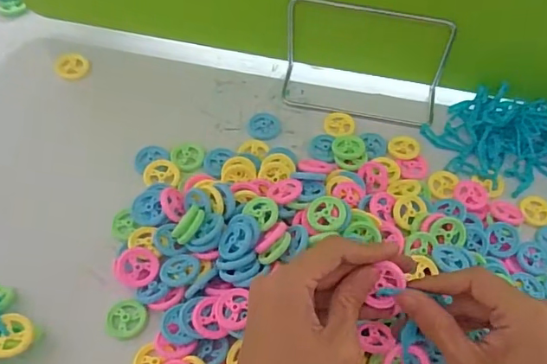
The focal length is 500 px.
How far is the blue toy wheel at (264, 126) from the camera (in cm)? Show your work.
Edges: (246, 127), (281, 127)
True size ≈ 3.3 cm
Apparent size = 281 − 246 = 35 px
Distance from the camera = focal length × true size ÷ apparent size = 500 × 3.3 ÷ 35 = 47.1 cm
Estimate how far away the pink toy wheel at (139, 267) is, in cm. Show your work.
Edges: (113, 267), (160, 267)
True size ≈ 3.5 cm
Apparent size = 160 − 113 = 47 px
Distance from the camera = focal length × true size ÷ apparent size = 500 × 3.5 ÷ 47 = 37.2 cm
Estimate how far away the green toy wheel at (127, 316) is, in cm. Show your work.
Edges: (105, 319), (148, 319)
True size ≈ 3.1 cm
Apparent size = 148 − 105 = 43 px
Distance from the camera = focal length × true size ÷ apparent size = 500 × 3.1 ÷ 43 = 36.0 cm
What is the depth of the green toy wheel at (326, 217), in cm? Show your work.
Edges: (306, 215), (350, 215)
True size ≈ 3.4 cm
Apparent size = 350 − 306 = 44 px
Distance from the camera = focal length × true size ÷ apparent size = 500 × 3.4 ÷ 44 = 38.6 cm
